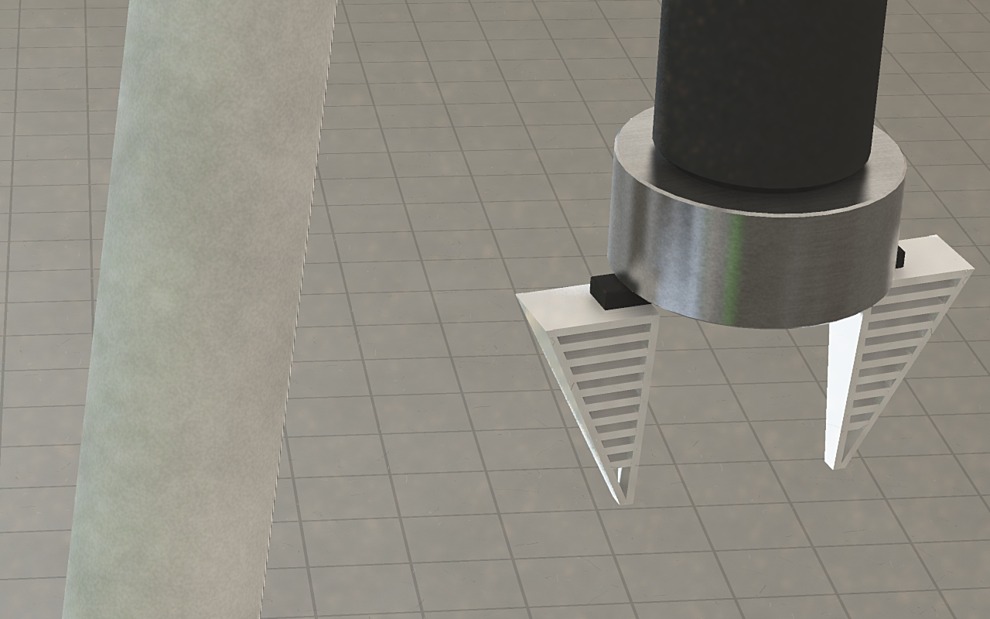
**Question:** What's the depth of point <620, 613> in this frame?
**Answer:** about 1273 mm

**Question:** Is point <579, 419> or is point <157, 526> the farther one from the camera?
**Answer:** point <579, 419>

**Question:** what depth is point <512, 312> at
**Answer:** about 1586 mm

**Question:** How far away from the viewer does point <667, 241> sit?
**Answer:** about 828 mm

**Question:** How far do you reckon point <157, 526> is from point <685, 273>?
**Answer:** about 225 mm

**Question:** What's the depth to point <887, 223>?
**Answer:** about 835 mm

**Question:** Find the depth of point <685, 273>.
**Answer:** about 828 mm

